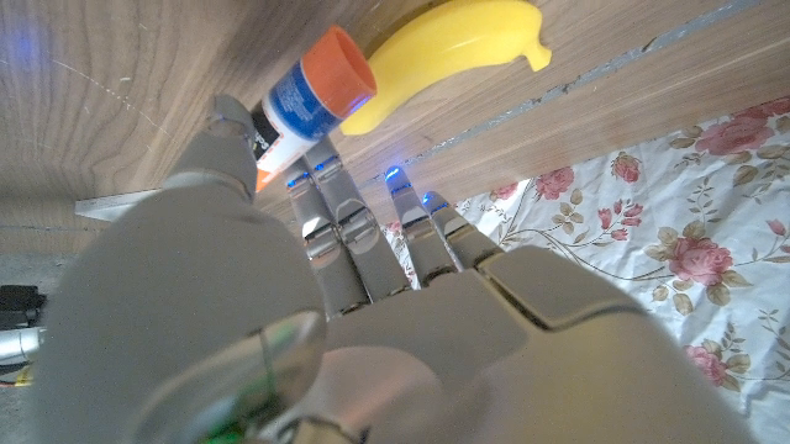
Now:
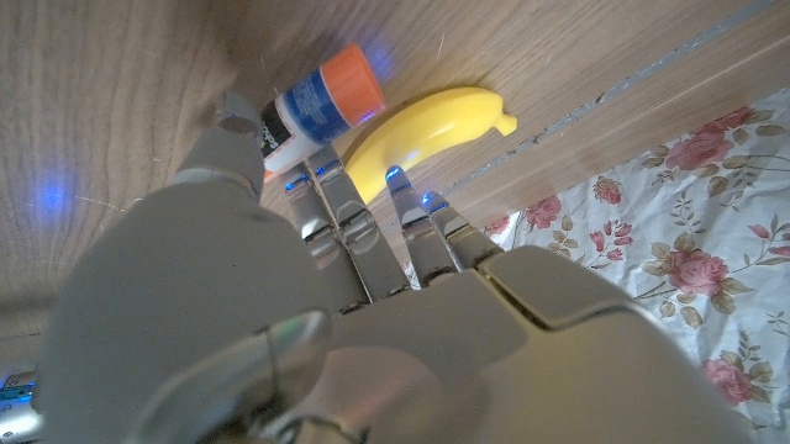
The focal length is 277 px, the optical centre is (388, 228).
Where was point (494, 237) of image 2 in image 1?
[499, 203]
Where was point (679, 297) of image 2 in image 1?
[675, 283]
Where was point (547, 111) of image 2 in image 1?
[586, 52]
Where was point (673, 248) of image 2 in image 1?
[681, 234]
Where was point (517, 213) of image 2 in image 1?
[527, 181]
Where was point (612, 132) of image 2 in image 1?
[649, 97]
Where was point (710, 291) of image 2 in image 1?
[708, 281]
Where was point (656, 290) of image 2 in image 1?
[653, 274]
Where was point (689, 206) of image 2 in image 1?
[709, 193]
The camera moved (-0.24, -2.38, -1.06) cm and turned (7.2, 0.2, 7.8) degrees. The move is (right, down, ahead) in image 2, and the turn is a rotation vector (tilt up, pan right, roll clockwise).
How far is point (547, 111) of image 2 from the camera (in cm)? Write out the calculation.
In image 1: (586, 52)
Lens distortion: small, but non-square pixels can throw off triangulation
Estimated depth ~ 24.6 cm
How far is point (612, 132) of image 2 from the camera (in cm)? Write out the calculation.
In image 1: (649, 97)
Lens distortion: small, but non-square pixels can throw off triangulation
Estimated depth ~ 32.2 cm
